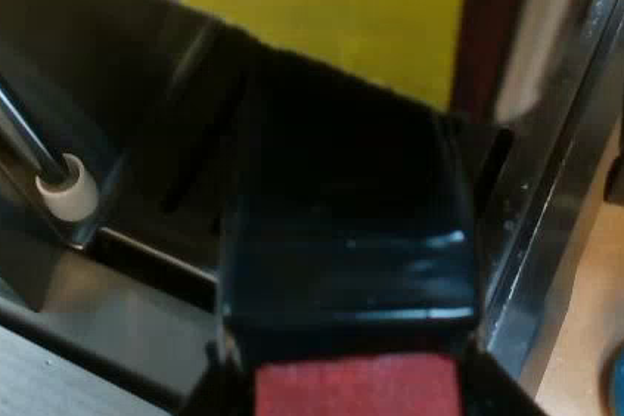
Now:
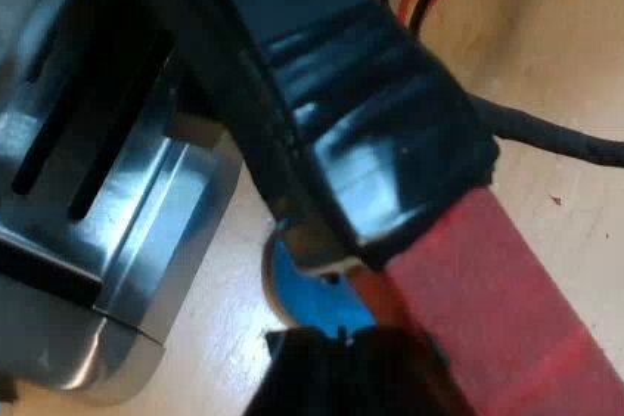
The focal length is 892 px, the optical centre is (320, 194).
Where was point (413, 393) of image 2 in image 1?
on the gripper
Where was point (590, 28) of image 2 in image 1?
out of view
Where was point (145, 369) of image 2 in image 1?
out of view
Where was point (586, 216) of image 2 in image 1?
out of view
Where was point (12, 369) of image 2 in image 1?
out of view
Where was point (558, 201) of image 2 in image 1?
out of view
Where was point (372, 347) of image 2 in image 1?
on the gripper
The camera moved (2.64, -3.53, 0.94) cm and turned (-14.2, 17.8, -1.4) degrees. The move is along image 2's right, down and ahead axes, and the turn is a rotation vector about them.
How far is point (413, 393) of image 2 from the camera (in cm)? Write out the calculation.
Match in image 1: it moves with the camera, so can't triangulate
Depth ≈ 9.4 cm
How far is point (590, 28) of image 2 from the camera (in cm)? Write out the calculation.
Match in image 1: out of view, so can't triangulate
Depth ≈ 35.6 cm
